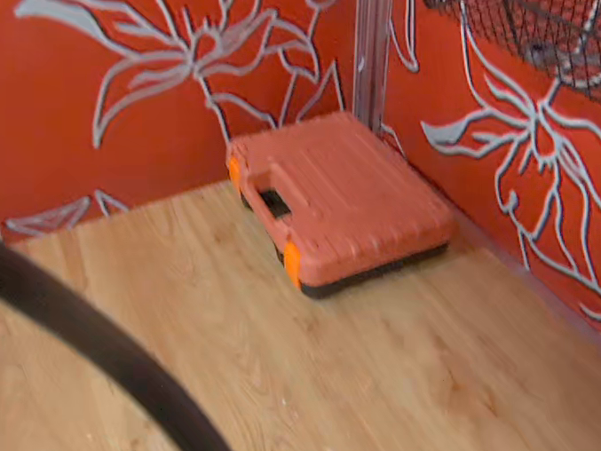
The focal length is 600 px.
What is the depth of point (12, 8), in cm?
63.8
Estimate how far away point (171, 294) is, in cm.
67.3
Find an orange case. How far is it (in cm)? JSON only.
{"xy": [350, 215], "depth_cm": 67.0}
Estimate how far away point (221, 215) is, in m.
0.773
